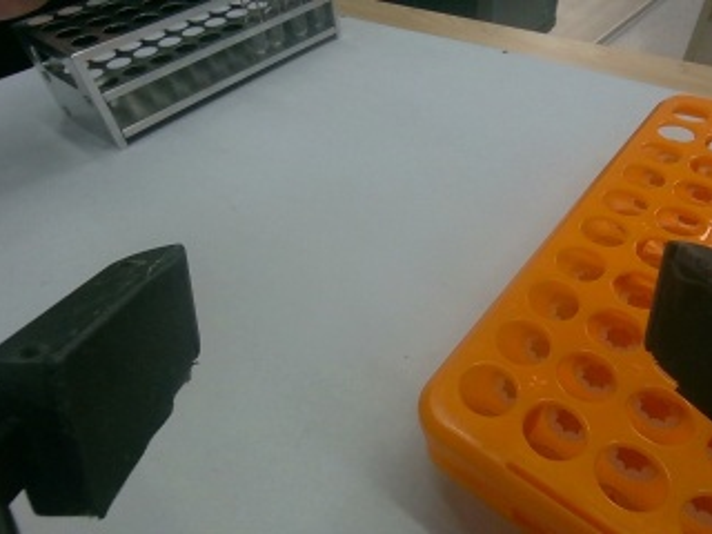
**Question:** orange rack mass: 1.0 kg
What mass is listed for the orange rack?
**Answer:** The orange rack's mass is listed as 1.0 kg.

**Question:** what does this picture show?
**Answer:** It shows a gripper's view of a light-coloured table with an orange rack with round holes and a metal test tube rack.

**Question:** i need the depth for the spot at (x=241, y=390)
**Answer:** 220 mm

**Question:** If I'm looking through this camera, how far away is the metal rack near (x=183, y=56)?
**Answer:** 382 mm

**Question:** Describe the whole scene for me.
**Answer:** A wrist camera looks down at a pale tabletop with an orange plastic rack full of round holes on the right and a metal tube rack at the upper left. Two dark gripper fingers come in from the left and right edges. The surface between the racks is mostly clear.

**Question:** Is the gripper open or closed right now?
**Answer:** It's open.

